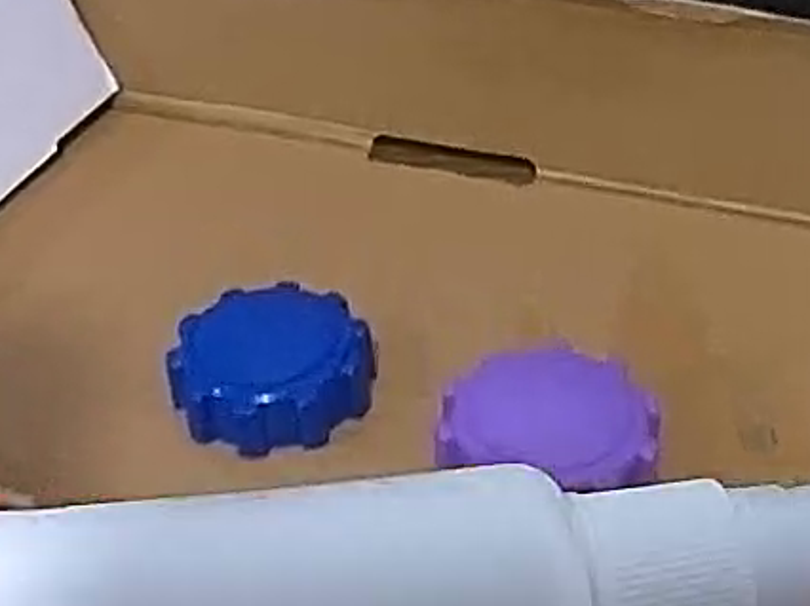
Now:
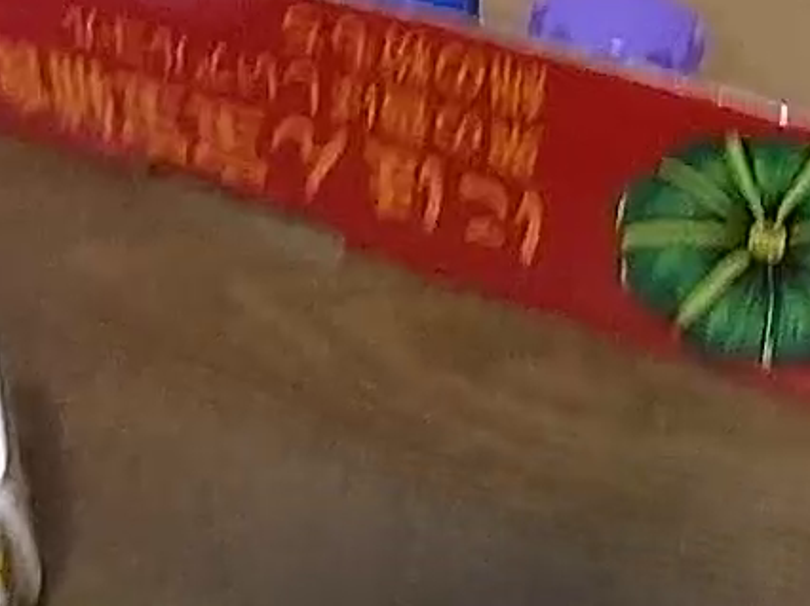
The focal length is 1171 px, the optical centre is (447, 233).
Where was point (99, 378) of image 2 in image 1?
out of view
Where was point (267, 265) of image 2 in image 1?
out of view
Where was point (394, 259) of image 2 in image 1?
out of view
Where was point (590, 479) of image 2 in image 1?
out of view
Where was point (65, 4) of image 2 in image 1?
out of view
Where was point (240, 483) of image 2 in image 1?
out of view
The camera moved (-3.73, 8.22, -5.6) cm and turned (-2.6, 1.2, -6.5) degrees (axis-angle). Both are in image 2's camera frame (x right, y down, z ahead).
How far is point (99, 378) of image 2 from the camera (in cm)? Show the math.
In image 1: out of view, so can't triangulate
Depth by eye ≈ 23.9 cm
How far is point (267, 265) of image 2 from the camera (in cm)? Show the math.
In image 1: out of view, so can't triangulate
Depth by eye ≈ 27.2 cm
